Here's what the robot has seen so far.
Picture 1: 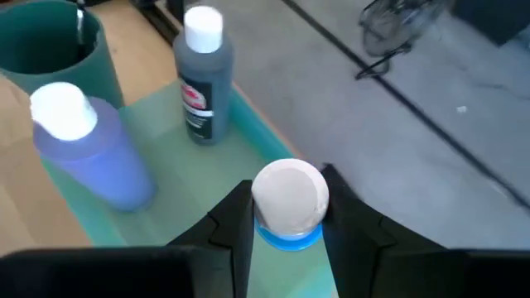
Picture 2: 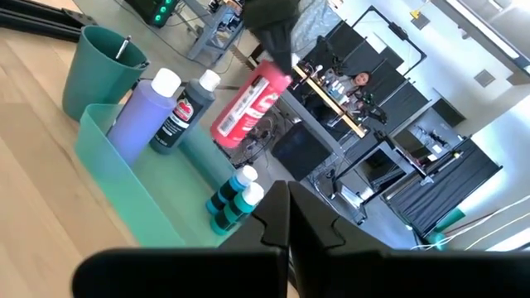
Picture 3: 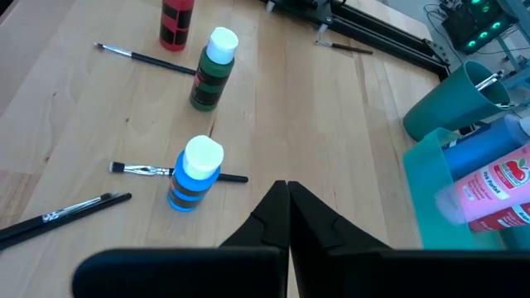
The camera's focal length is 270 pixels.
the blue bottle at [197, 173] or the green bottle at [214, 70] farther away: the green bottle
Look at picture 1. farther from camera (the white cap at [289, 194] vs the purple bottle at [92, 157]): the purple bottle
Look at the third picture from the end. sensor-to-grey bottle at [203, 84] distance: 22.5 cm
